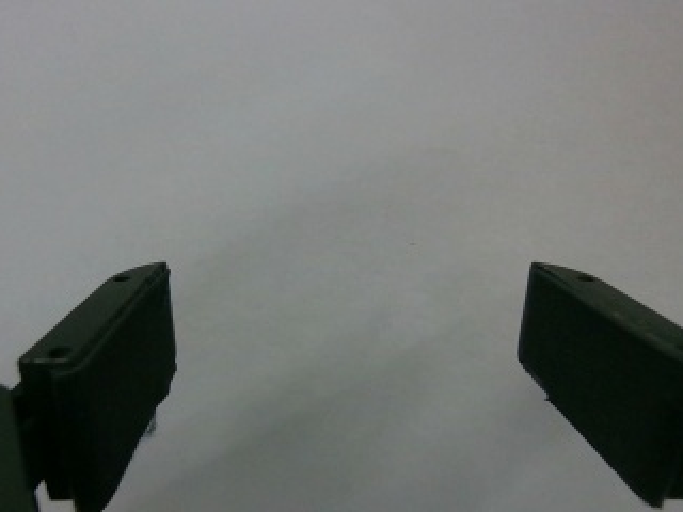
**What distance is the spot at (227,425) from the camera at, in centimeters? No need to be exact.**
13 centimeters

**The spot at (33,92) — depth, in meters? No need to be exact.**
0.19 meters

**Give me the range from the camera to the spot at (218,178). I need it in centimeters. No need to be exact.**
17 centimeters

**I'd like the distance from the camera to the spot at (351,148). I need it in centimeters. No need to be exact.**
17 centimeters

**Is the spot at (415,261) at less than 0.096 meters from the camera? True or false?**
false

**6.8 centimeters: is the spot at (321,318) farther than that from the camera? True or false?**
true

